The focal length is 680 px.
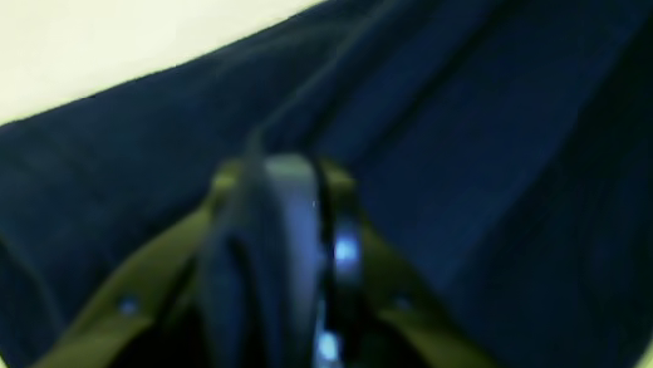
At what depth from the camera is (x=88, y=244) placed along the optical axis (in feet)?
0.479

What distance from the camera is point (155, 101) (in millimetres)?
172

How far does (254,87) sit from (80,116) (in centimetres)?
4.7

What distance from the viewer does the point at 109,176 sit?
157mm

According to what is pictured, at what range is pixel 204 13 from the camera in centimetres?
18.9

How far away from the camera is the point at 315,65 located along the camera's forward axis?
7.77 inches

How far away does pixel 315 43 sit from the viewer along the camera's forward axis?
0.660ft

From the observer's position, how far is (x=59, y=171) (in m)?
0.153

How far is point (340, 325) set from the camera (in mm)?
96

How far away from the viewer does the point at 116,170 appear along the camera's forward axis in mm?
158

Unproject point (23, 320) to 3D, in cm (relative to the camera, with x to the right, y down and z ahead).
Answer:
(-6.6, 3.0, 14.3)

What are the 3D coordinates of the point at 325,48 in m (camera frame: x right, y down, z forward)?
(-0.001, -0.039, 0.202)

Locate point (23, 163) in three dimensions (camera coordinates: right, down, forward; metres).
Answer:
(-0.069, -0.005, 0.151)
